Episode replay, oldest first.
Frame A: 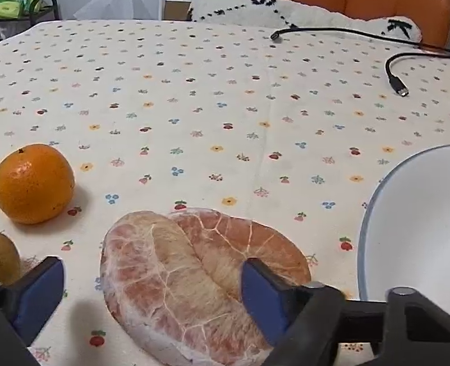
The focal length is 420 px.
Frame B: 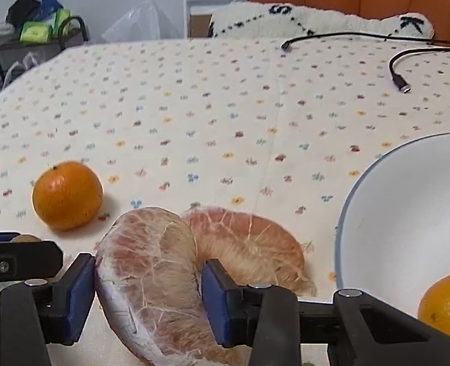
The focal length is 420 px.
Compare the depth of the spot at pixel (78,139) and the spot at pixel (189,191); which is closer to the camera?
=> the spot at pixel (189,191)
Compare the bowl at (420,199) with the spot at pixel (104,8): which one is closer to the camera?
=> the bowl at (420,199)
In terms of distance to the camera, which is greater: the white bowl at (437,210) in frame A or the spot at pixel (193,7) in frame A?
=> the spot at pixel (193,7) in frame A
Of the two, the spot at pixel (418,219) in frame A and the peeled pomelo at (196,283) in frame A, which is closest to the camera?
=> the peeled pomelo at (196,283) in frame A
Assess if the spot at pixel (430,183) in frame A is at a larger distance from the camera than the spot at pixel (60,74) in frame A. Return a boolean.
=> false
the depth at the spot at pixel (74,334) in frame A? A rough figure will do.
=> 6 in
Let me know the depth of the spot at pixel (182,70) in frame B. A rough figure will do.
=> 17 in
